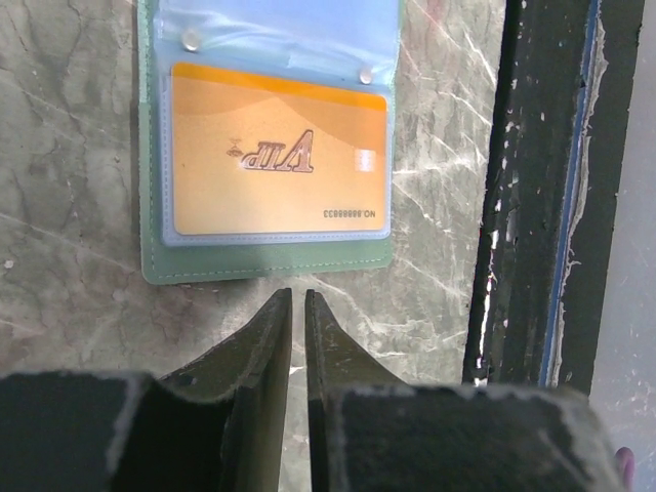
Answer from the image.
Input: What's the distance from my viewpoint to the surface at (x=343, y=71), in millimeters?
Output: around 169 mm
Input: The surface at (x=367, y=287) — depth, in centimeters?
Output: around 20.0 cm
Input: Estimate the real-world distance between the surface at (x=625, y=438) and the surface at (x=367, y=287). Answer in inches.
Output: around 11.5 in
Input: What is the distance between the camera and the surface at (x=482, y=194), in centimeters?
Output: around 23.3 cm
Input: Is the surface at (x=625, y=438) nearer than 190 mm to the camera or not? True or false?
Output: false
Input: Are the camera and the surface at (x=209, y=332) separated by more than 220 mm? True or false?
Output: false
